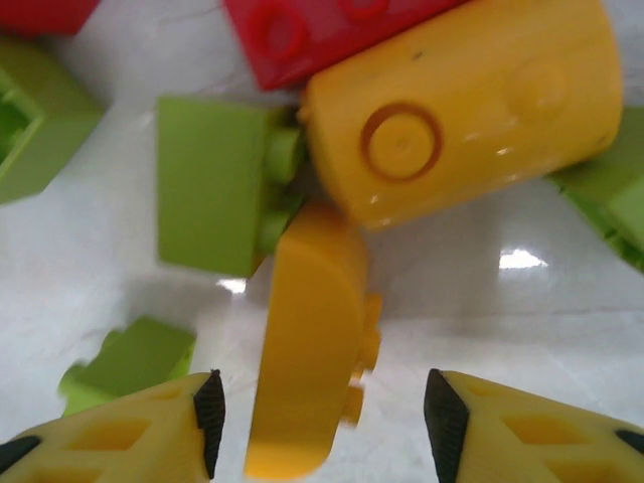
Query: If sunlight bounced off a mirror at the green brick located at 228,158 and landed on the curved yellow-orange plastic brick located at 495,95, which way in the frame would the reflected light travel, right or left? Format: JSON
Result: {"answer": "right"}
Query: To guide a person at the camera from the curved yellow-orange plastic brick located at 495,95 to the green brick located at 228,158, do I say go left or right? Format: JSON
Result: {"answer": "left"}
